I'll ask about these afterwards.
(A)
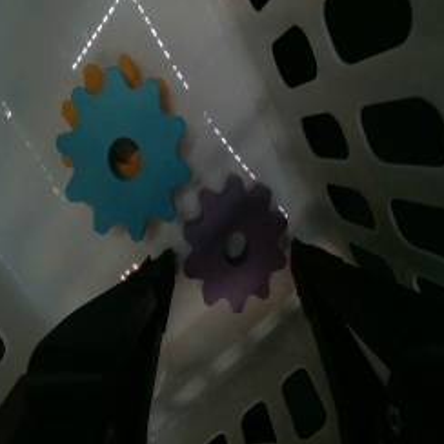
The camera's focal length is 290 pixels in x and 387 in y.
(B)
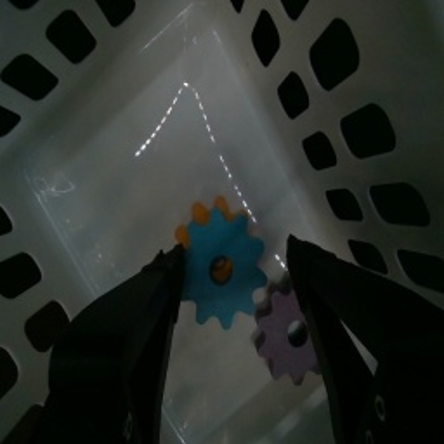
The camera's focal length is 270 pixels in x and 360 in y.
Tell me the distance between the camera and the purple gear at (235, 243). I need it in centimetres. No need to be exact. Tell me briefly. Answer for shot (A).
15 centimeters or so.

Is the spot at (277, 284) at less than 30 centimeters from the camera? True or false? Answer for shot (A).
True

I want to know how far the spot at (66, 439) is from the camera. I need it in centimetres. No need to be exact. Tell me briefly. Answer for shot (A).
About 7 centimeters from the camera.

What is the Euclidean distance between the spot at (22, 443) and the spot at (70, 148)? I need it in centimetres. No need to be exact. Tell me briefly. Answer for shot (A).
About 9 centimeters apart.

